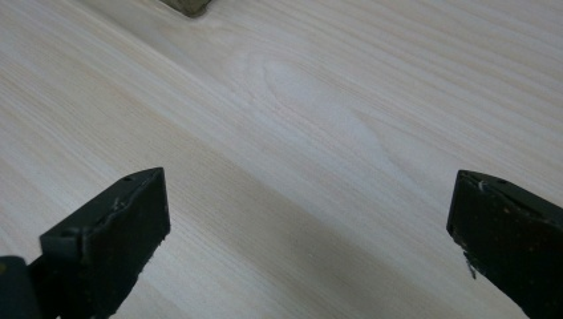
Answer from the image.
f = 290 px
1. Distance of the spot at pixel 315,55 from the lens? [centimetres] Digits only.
19.7
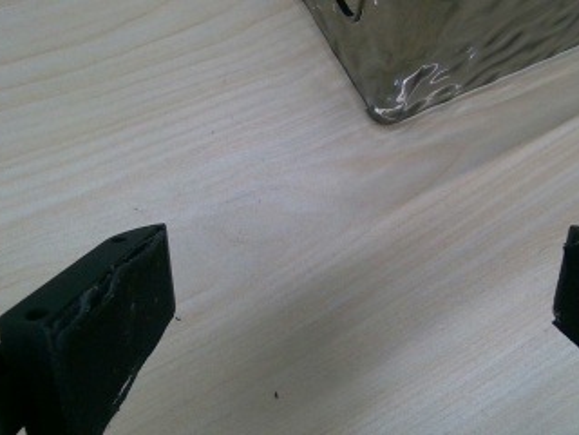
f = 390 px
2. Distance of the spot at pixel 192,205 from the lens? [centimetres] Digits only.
17.3
